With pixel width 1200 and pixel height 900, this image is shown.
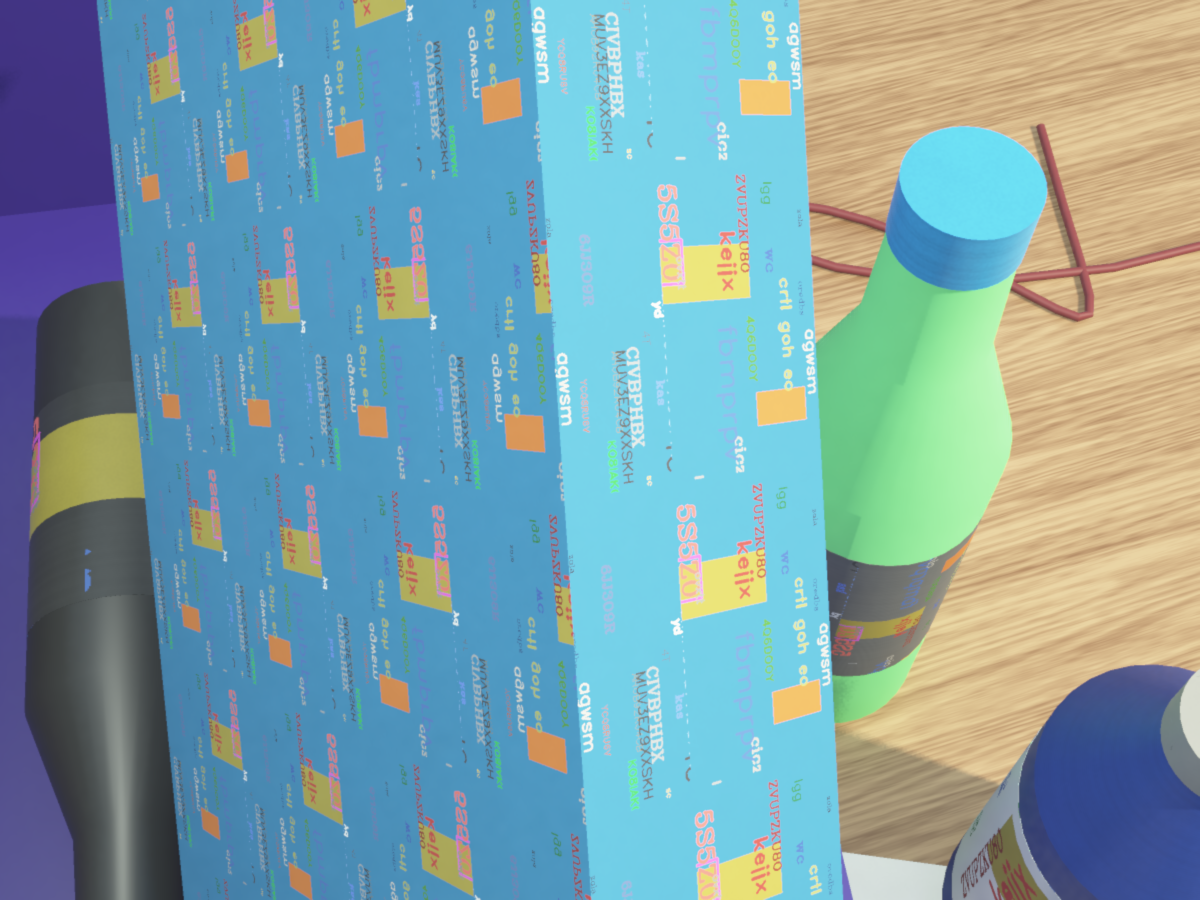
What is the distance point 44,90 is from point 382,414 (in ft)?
1.046

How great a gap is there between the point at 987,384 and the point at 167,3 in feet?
0.688

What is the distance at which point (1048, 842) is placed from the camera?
0.370m

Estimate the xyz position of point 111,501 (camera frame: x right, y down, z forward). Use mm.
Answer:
(-147, 16, 468)

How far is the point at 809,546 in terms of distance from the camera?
0.280 meters

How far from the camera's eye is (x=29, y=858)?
1.551 feet

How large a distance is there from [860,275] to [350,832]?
33.7 cm

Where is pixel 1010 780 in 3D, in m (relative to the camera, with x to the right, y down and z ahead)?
(0.107, 0.086, 0.405)

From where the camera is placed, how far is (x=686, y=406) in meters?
0.262

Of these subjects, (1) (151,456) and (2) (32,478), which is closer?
(1) (151,456)

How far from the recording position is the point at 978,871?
1.403 ft

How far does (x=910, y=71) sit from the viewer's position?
646 mm

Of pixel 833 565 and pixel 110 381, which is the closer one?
pixel 833 565

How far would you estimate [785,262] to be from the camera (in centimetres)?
27.4

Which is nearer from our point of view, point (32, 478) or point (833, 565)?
point (833, 565)

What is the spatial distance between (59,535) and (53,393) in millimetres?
53

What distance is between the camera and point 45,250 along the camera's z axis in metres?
0.590
